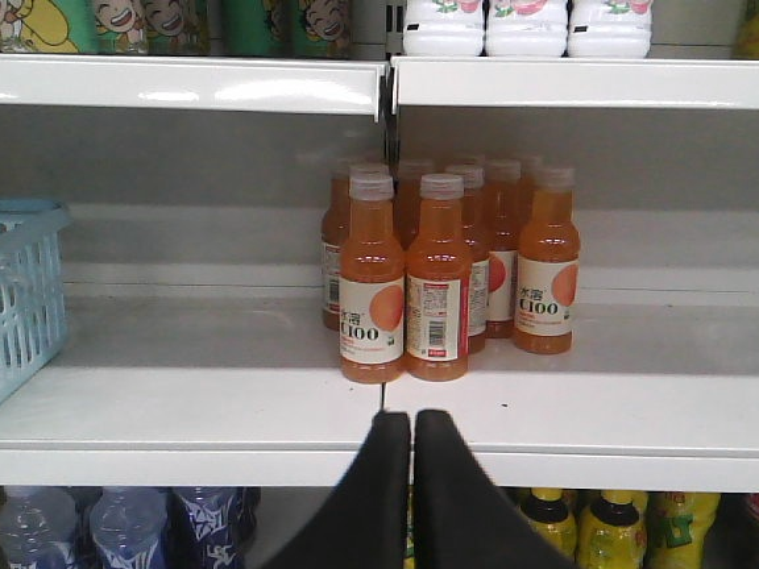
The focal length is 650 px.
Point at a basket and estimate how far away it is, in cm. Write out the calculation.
Location: (29, 329)
Opposite edges: (29, 200), (29, 377)
Size in pixels = 377 - 200 = 177 px
Actual size ≈ 17.8 cm
Distance from the camera = focal length × actual size / size in pixels = 650 × 17.8 / 177 = 65.4 cm
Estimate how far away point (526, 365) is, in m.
0.676
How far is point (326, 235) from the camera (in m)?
0.719
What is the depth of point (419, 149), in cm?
80.1
